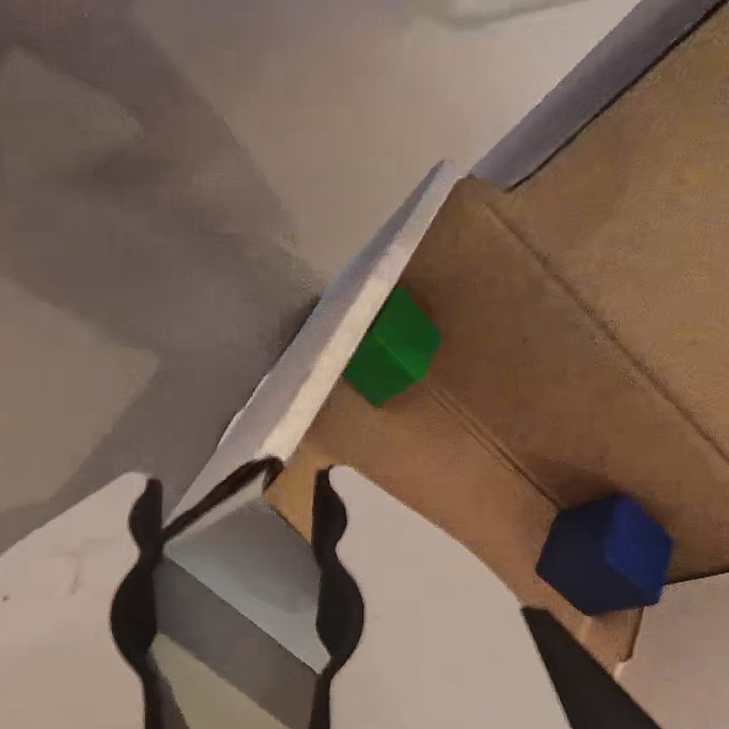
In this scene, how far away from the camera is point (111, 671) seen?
0.073 metres

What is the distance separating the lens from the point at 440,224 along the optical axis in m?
0.201

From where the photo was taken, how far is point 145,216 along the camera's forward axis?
7.80 inches

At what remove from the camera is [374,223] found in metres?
0.259

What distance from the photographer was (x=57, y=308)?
168 mm

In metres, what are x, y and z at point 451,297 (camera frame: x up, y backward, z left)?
(0.015, -0.213, -0.021)

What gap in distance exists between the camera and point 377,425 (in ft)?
0.704

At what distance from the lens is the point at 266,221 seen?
0.226 meters

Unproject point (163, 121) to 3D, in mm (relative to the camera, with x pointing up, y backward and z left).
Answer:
(66, -217, 60)

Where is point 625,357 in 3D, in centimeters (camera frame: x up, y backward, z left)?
(-0.2, -21.0, -6.6)

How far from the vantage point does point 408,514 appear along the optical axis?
11.3cm

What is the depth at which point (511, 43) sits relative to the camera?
1.219ft
